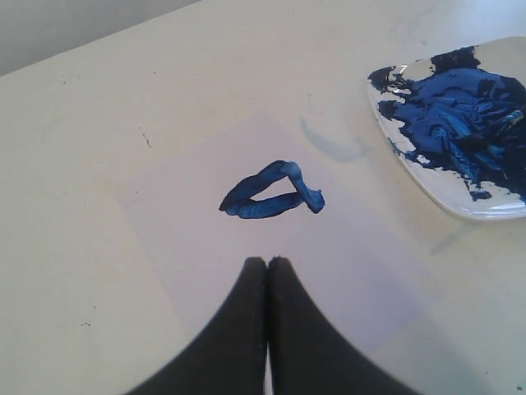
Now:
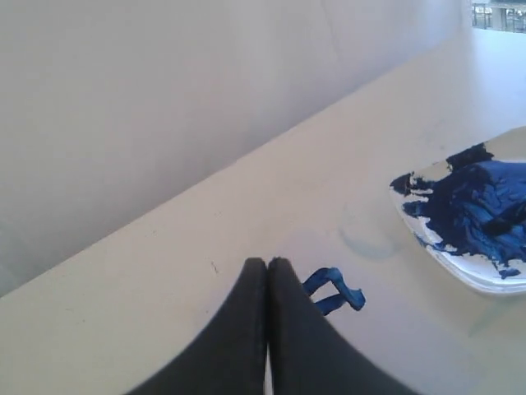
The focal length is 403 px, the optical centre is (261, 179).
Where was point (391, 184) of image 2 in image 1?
[369, 77]
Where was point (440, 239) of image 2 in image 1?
[412, 148]
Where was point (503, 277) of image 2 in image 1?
[474, 199]
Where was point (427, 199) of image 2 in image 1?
[404, 100]
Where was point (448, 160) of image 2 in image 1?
[432, 60]
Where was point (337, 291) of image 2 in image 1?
[294, 189]
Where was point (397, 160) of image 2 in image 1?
[373, 49]
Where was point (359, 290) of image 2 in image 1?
[319, 192]
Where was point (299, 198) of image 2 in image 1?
[256, 74]
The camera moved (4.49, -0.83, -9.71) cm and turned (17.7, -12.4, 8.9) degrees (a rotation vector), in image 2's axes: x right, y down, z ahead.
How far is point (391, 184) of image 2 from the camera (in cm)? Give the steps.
Match in image 1: (369, 77)
Lens distortion: small
Without the rotation = (369, 77) rotated by (-17.7, 12.4, -8.9) degrees = (455, 177)
Parallax in x = 455 - 391 = 64 px
Pixels from centre = 455 - 261 = 194 px
Depth = (focal length * move right - pixels from centre * move ahead) / parallax = (403 * 4.49 - 194 * (-9.71)) / 64 = (1809.47 - (-1883.74)) / 64 = 3693.21 / 64 = 57.7 cm
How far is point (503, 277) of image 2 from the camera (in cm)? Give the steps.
Match in image 1: (474, 199)
Lens distortion: small
Without the rotation = (474, 199) rotated by (-17.7, 12.4, -8.9) degrees = (632, 294)
Parallax in x = 632 - 503 = 129 px
Pixels from centre = 632 - 261 = 371 px
Depth = (focal length * move right - pixels from centre * move ahead) / parallax = (403 * 4.49 - 371 * (-9.71)) / 129 = (1809.47 - (-3602.41)) / 129 = 5411.88 / 129 = 42.0 cm
